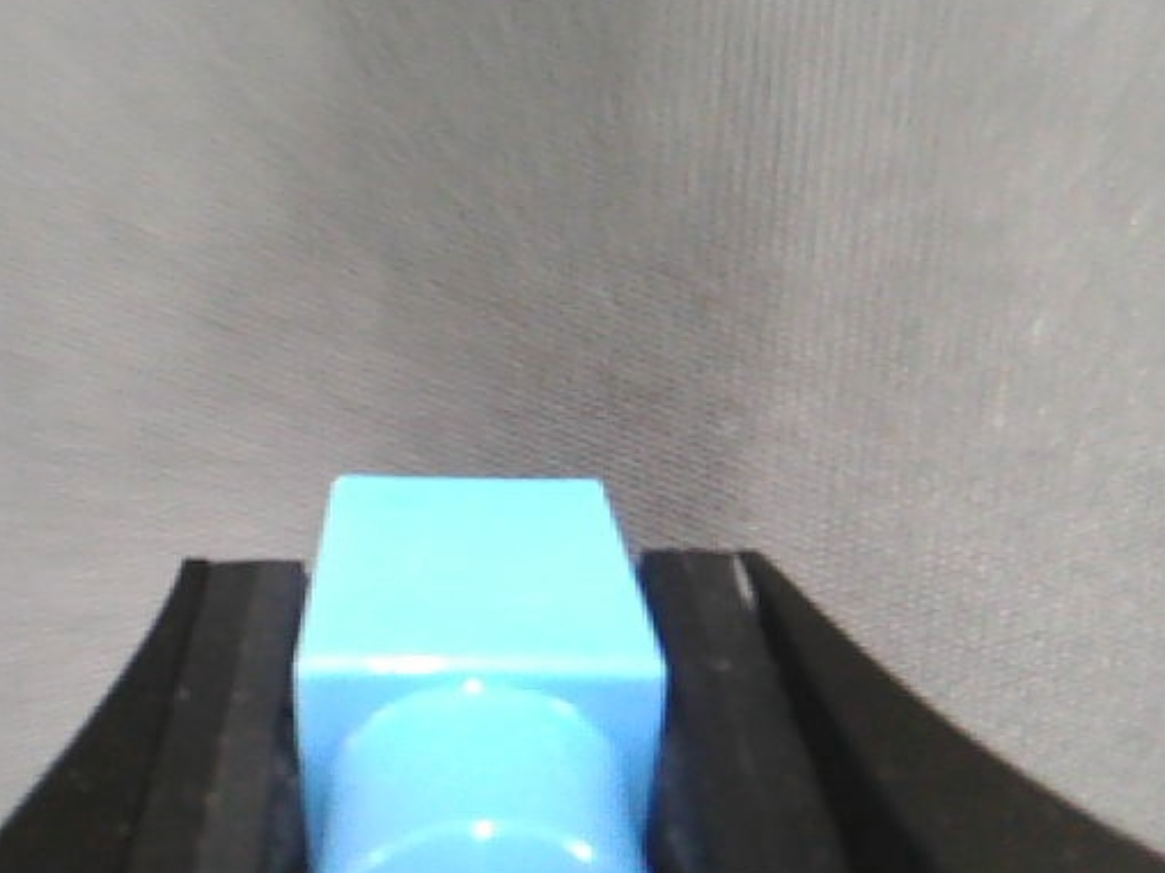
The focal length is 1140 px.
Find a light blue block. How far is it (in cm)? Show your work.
Pixel: (480, 674)
Opposite edges: (296, 698), (663, 698)
Size in the image = 663 − 296 = 367 px
Physical size ≈ 2.8 cm
Distance from the camera = focal length × physical size / size in the image = 1140 × 2.8 / 367 = 8.7 cm
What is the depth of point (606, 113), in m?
0.19
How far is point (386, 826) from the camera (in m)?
0.08
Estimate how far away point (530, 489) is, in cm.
11.4
